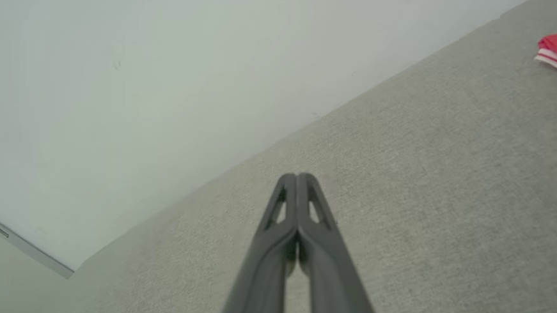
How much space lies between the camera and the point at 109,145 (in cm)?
76.5

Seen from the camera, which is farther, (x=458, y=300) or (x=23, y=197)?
(x=23, y=197)

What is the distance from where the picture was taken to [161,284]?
367 mm

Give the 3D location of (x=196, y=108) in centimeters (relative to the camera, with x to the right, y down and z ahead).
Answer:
(-17.6, -10.3, 68.4)

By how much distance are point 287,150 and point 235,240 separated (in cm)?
16.0

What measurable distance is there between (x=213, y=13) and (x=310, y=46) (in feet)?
0.609

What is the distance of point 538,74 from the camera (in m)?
0.252

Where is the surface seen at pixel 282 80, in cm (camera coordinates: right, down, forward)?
(0.9, -15.2, 62.5)

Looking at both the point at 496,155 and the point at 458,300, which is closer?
the point at 458,300

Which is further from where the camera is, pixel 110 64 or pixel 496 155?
pixel 110 64

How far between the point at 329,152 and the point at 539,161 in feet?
0.656

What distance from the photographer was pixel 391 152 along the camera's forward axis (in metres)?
0.289

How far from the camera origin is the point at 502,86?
0.267 m

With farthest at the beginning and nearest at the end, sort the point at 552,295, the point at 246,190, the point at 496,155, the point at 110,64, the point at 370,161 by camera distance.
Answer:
the point at 110,64
the point at 246,190
the point at 370,161
the point at 496,155
the point at 552,295

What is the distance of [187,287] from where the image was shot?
12.96 inches

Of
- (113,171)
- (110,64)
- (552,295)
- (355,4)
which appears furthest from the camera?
(113,171)

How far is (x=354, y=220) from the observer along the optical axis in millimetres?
251

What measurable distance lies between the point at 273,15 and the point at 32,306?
43.74 inches

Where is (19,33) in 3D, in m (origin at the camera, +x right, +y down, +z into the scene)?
(-0.524, -0.249, 0.641)

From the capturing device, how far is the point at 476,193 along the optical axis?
0.204m

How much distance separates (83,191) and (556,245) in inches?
38.67

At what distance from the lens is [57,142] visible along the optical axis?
30.64 inches

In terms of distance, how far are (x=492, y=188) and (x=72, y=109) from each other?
2.673 feet
